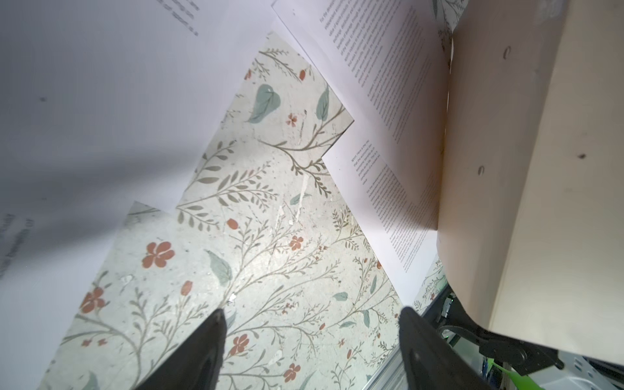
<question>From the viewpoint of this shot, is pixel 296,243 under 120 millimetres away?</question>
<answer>No</answer>
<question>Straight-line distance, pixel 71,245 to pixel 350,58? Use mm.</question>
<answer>About 244 millimetres</answer>
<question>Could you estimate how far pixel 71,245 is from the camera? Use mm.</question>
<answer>About 112 millimetres</answer>
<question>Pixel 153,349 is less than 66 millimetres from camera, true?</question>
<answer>No</answer>
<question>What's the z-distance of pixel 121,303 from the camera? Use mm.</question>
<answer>About 127 millimetres</answer>
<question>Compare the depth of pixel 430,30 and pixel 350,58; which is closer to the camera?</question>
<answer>Pixel 350,58</answer>
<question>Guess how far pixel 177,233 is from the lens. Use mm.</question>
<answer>About 140 millimetres</answer>
